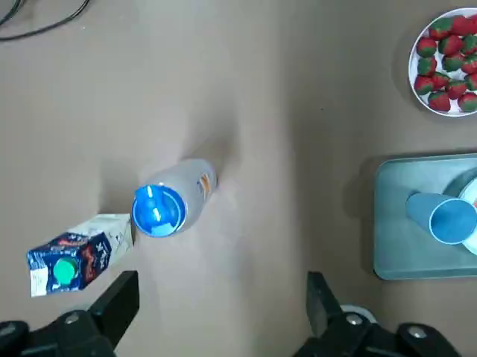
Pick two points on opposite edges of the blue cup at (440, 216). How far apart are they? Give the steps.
Physical span ~ 7.7 cm
Opposite edges: (435, 238), (446, 195)
Apparent span = sqrt((446 - 435)**2 + (238 - 195)**2) = 44 px
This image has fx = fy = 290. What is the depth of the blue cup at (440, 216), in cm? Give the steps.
Distance = focal length * physical span / apparent span = 290 * 7.7 / 44 = 50.8 cm
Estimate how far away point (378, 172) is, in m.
0.566
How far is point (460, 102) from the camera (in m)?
0.525
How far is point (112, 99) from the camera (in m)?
0.563
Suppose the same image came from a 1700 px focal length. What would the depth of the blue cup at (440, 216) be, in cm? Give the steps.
Distance = focal length * physical span / apparent span = 1700 * 7.7 / 44 = 297.5 cm
